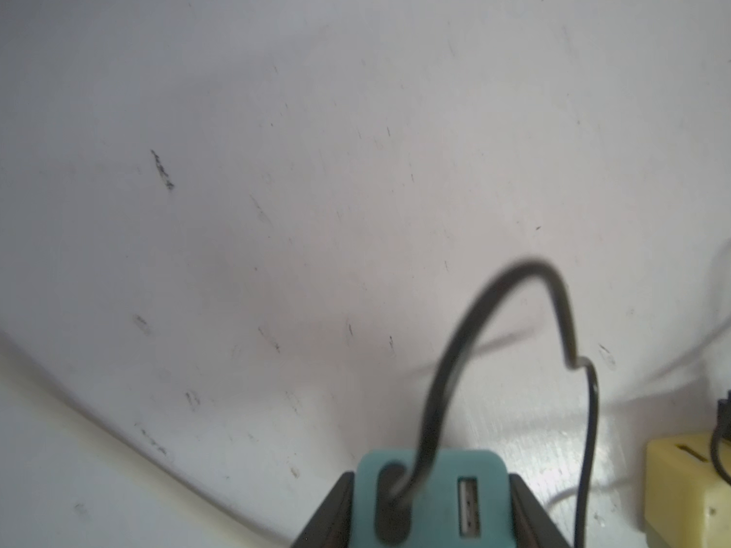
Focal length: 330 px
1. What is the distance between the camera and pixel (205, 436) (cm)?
~13.8 cm.
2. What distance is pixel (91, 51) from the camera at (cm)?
~13.1 cm.
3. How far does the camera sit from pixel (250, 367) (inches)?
~5.3 in.
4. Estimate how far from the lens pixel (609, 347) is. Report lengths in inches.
~4.6 in.
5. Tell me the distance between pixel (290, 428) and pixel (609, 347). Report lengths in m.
~0.132 m.
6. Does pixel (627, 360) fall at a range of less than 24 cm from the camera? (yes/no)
Yes.
